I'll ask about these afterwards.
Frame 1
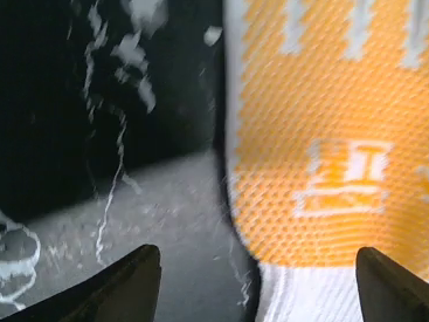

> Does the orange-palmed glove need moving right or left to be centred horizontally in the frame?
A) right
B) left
B) left
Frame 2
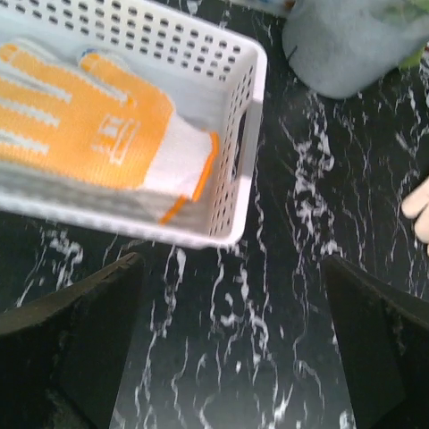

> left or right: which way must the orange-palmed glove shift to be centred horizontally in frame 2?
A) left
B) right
B) right
